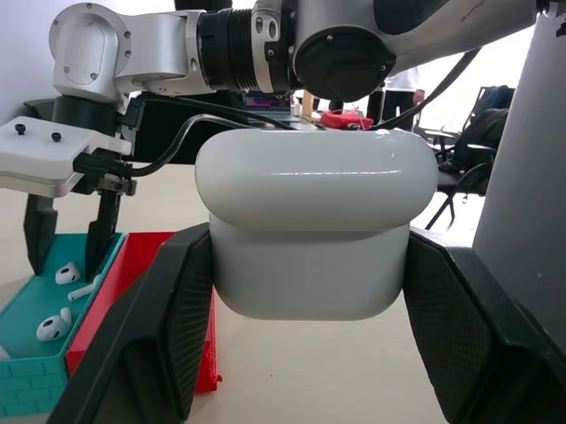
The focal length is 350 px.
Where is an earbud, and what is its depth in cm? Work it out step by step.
Pixel: (56, 327)
Endpoints: (49, 318), (61, 336)
Size in the image = sqrt((61 - 49)**2 + (336 - 318)**2) = 22 px
Physical size ~ 1.7 cm
Distance from the camera = focal length * physical size / size in the image = 350 * 1.7 / 22 = 27.0 cm
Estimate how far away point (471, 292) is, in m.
0.063
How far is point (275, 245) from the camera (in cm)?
8.3
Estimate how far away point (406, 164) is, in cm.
7.4
